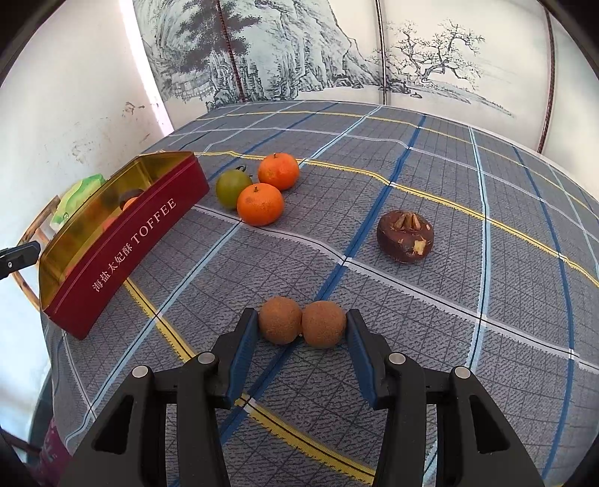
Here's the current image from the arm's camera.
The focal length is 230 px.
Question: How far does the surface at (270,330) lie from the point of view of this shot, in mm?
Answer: 113 mm.

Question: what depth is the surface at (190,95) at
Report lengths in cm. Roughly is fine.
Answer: 73 cm.

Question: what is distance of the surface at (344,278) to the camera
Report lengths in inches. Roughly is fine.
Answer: 6 in.

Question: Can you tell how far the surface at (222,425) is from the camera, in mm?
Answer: 94 mm.

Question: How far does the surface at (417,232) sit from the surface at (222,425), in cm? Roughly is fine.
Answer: 17 cm.

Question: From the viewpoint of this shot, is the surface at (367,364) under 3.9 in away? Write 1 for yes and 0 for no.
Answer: 1

